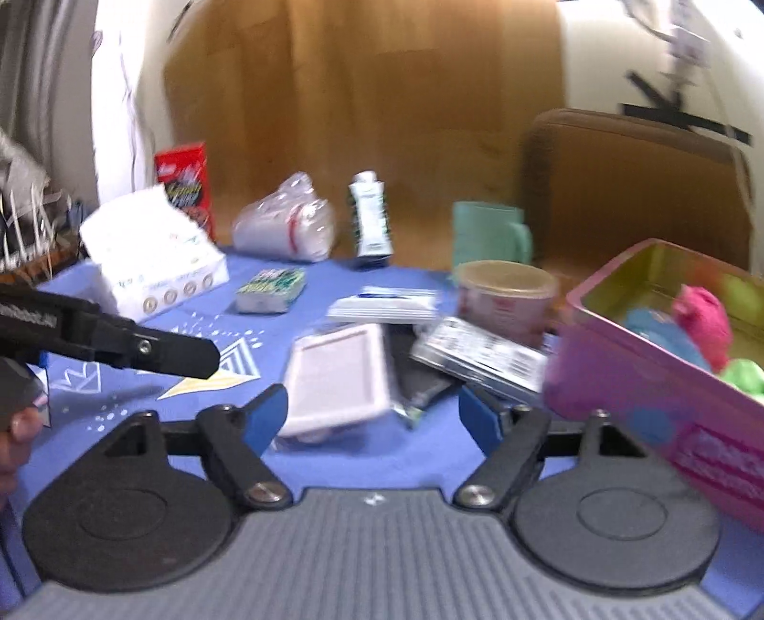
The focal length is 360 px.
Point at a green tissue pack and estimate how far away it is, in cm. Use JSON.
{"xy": [272, 289], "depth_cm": 33.0}
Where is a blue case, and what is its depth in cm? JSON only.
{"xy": [659, 329], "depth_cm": 20.5}
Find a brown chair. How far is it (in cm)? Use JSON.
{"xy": [635, 181], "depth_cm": 32.6}
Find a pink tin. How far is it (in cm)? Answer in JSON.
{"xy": [669, 396], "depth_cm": 12.4}
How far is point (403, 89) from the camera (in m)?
0.43
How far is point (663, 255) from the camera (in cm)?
32.2
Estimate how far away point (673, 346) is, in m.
0.19
